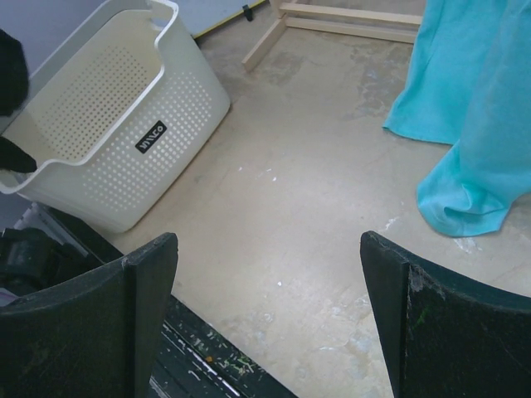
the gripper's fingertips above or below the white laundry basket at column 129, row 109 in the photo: below
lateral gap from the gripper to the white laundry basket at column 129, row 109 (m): left 0.203
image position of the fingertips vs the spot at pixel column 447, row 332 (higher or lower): higher
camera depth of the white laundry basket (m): 0.468
